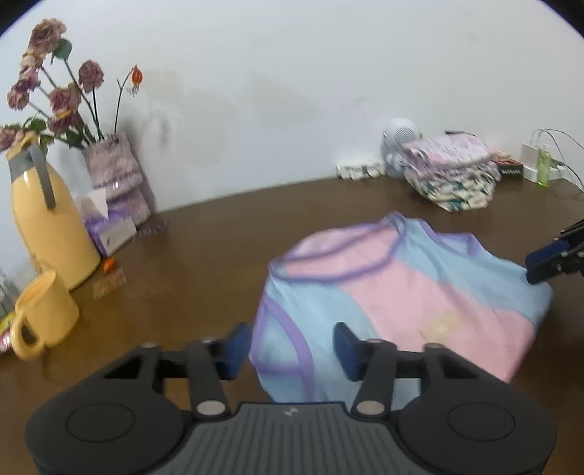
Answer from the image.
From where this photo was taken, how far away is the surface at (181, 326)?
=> around 27.3 cm
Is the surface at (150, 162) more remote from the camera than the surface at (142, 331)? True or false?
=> true
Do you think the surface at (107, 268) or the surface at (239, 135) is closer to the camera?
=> the surface at (107, 268)
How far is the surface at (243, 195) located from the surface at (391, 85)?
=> around 42.3 cm
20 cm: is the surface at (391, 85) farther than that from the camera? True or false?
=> true
